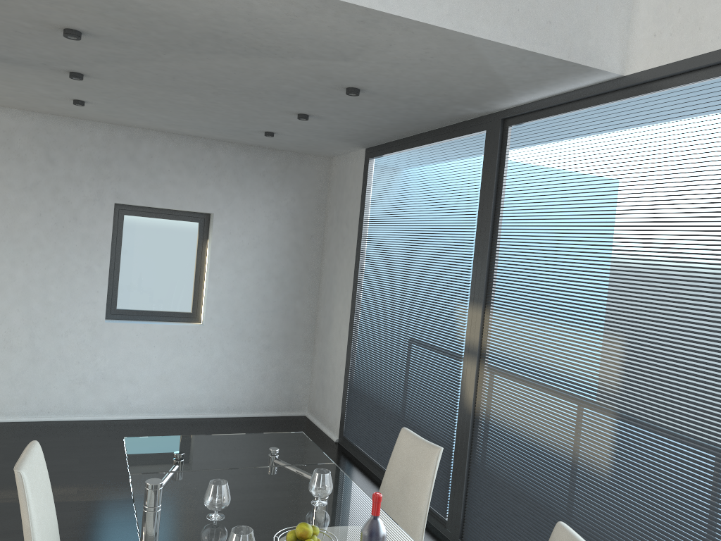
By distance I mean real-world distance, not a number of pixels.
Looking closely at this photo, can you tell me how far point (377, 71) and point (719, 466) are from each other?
7.67 feet

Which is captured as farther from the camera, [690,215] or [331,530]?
[690,215]

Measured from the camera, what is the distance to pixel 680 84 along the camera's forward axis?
8.73 feet

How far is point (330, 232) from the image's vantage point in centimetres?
633

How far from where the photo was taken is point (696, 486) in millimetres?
2430

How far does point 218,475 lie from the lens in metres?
2.73

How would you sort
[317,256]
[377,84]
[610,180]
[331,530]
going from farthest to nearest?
[317,256] → [377,84] → [610,180] → [331,530]

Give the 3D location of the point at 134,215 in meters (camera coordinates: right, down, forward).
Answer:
(-2.15, -0.53, 5.96)

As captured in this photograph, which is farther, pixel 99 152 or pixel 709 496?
pixel 99 152

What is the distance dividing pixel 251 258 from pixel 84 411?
2081 millimetres

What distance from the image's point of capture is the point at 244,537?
1920mm

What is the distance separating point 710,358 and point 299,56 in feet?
7.44

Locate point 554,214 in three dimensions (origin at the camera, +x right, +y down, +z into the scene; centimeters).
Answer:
(103, -30, 333)

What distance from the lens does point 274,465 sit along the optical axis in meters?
2.91

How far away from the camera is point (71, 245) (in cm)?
558

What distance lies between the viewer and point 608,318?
2935mm

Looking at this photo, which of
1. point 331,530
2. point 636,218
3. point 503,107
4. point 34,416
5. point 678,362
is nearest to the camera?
point 331,530

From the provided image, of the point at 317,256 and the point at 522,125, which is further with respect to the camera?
the point at 317,256

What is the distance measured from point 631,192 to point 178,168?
428 centimetres

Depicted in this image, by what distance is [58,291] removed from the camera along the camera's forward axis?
5.56 meters

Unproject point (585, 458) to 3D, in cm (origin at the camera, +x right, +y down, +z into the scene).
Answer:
(107, 89, 296)

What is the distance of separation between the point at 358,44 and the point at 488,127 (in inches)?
53.6

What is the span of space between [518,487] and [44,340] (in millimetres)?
4285
